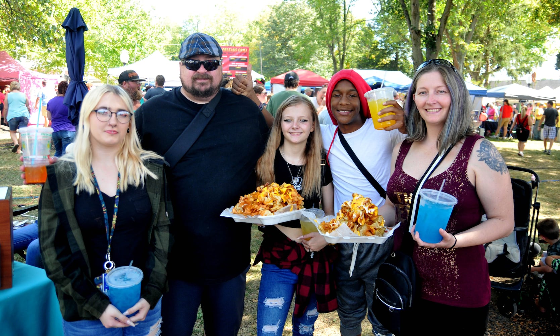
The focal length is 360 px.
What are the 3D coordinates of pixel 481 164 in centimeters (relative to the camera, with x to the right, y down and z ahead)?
(115, -2, 206)

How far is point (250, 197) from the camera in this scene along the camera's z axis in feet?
8.16

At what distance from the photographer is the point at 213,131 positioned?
2.69 m

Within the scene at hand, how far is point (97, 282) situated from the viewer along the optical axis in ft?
6.92

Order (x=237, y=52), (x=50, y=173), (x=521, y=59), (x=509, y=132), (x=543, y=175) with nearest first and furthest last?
1. (x=50, y=173)
2. (x=543, y=175)
3. (x=237, y=52)
4. (x=509, y=132)
5. (x=521, y=59)

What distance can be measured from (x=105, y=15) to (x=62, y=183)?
32233 millimetres

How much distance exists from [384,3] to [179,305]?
16.2 meters

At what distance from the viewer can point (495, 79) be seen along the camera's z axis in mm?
62500

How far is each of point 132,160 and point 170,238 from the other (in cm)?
55

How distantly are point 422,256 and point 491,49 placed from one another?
39.7 meters

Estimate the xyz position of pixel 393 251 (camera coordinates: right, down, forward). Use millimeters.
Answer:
(769, 563, 2445)

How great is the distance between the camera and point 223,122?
2.74 metres

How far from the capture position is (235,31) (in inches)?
2653

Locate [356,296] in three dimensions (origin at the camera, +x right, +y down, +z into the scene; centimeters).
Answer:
(60, 100, 283)

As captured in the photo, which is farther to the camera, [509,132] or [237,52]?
[509,132]

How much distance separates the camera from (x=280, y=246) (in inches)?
108

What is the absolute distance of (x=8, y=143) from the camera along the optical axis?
15.4m

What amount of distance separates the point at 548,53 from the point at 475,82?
681 cm

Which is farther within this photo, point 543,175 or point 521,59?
point 521,59

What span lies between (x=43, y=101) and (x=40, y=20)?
3995 millimetres

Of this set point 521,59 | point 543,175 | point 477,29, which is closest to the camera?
point 543,175

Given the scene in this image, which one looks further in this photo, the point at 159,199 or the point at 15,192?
the point at 15,192

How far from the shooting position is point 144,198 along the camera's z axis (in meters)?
2.25
